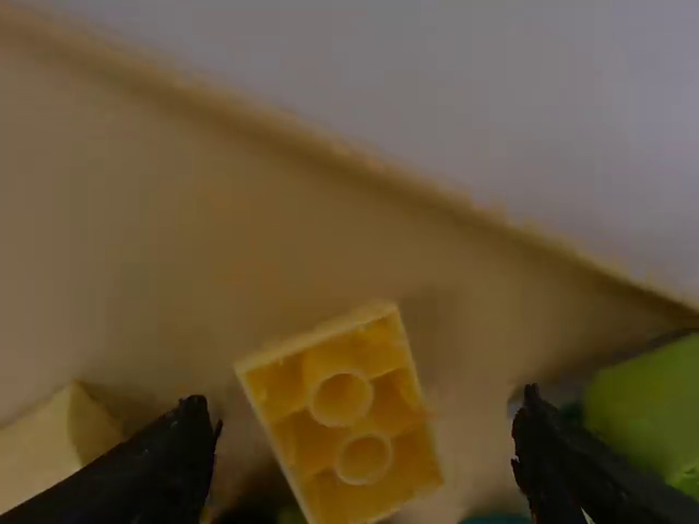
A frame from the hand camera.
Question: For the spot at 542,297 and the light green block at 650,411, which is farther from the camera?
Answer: The spot at 542,297.

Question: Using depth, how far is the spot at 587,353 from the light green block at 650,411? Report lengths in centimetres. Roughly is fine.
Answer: 4 cm.

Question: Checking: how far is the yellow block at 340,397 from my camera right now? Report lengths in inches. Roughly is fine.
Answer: 4 in.

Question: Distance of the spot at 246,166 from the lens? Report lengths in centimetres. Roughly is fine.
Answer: 9 cm.

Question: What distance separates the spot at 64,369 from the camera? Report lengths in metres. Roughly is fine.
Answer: 0.09 m.

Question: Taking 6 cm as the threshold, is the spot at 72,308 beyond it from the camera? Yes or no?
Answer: Yes.

